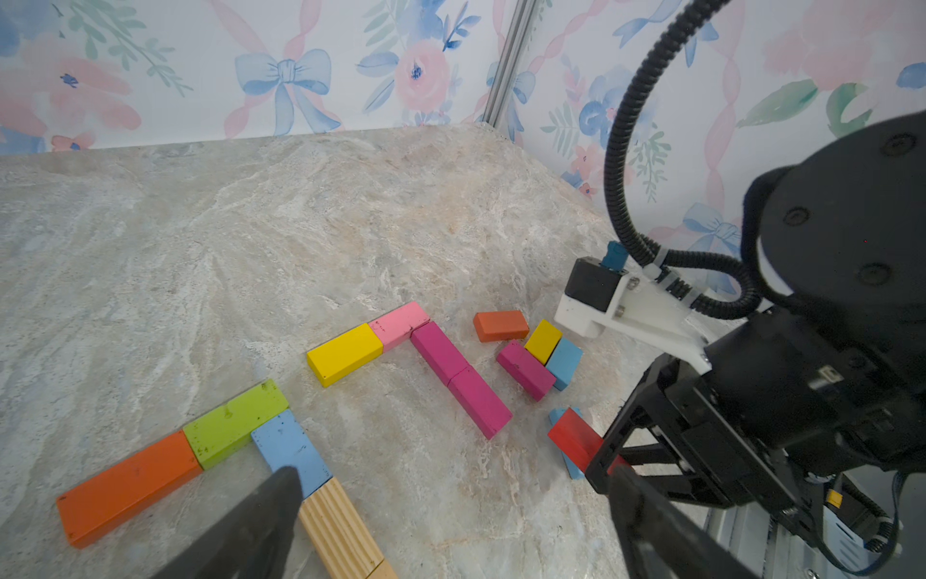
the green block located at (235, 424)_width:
3 centimeters.
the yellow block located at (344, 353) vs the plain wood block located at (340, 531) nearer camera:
The plain wood block.
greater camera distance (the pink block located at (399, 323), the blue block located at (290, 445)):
The pink block.
